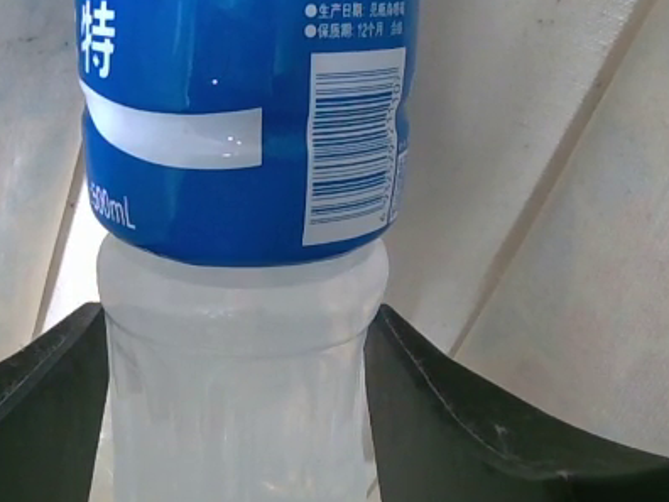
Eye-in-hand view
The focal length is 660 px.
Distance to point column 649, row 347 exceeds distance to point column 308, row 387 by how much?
1.8 inches, approximately.

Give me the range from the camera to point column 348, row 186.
About 4.2 inches.

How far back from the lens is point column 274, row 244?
Roughly 4.3 inches.

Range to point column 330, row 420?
Close to 5.5 inches.

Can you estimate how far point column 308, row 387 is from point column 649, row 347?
~3.8 inches

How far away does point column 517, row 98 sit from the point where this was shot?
The camera is 6.1 inches from point column 517, row 98.

